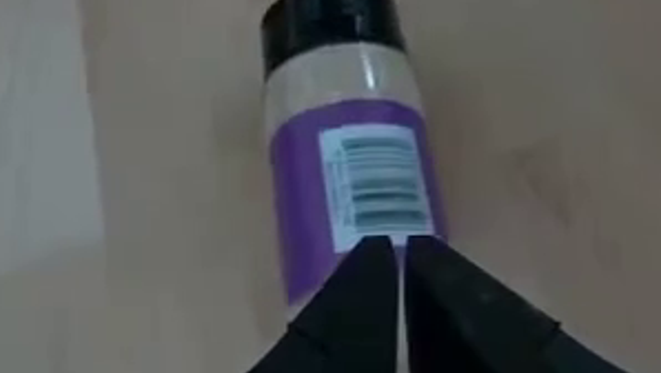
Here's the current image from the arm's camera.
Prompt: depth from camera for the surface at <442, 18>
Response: 10.0 inches.

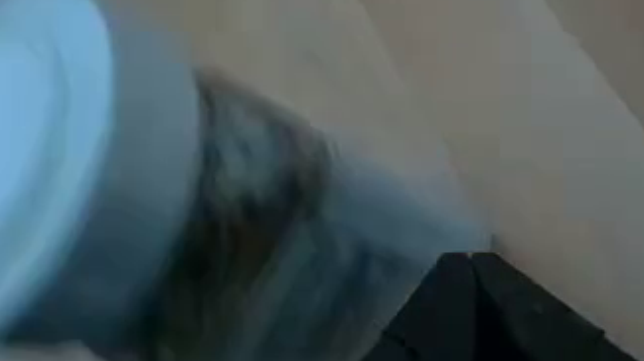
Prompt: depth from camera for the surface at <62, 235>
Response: 2.6 inches.

